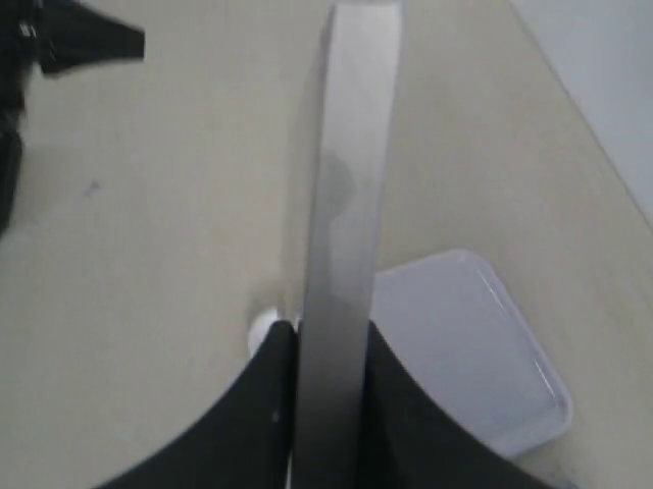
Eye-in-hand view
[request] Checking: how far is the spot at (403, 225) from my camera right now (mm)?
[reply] 572 mm
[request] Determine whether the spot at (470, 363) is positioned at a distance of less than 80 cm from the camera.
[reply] Yes
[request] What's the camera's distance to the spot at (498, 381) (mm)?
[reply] 481 mm
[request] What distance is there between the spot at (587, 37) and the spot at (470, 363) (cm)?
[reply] 47.7 cm
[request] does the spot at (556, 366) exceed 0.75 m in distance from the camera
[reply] No
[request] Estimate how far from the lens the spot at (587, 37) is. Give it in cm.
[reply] 67.7 cm
